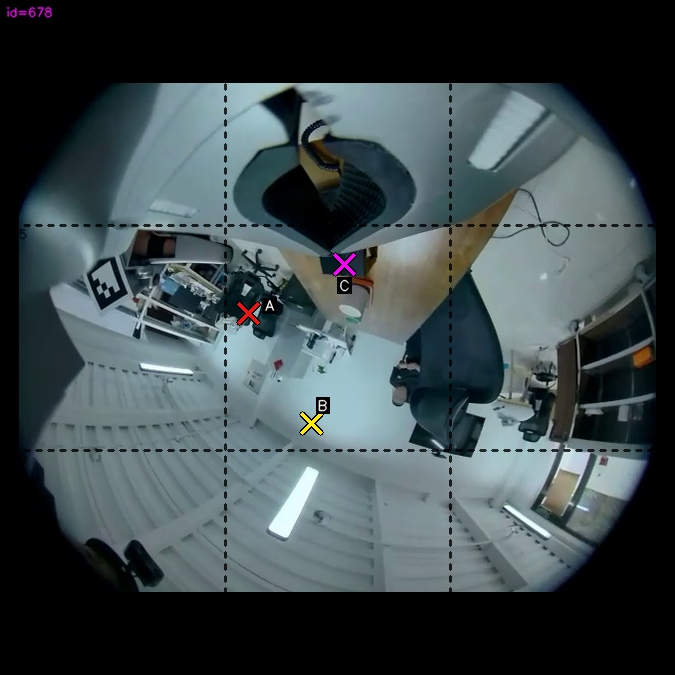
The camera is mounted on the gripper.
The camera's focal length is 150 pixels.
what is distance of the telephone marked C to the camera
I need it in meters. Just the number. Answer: 0.32
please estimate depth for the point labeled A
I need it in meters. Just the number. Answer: 1.89
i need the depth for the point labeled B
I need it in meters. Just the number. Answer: 2.44
